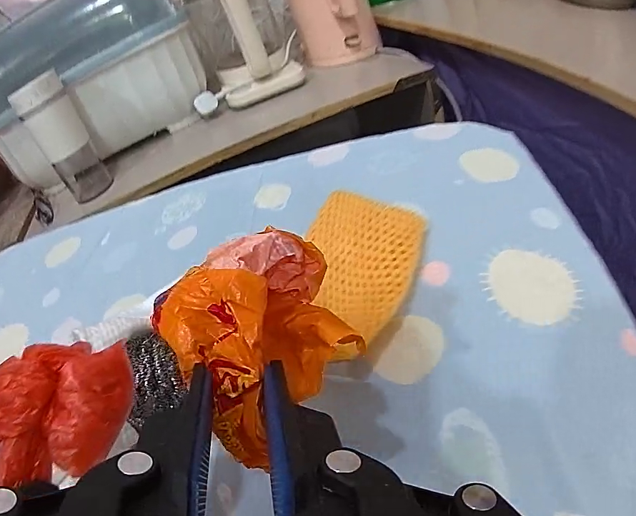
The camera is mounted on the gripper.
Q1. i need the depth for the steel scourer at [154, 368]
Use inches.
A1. About 8.8 in from the camera.

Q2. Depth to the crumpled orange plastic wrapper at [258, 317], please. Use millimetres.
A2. It's about 117 mm away.

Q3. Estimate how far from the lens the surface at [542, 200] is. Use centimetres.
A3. 31.4 cm, roughly.

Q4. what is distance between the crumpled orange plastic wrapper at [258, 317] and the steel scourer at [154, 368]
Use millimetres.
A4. That's roughly 135 mm.

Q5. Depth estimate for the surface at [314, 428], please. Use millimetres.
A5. Approximately 91 mm.

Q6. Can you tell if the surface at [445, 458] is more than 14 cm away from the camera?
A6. Yep.

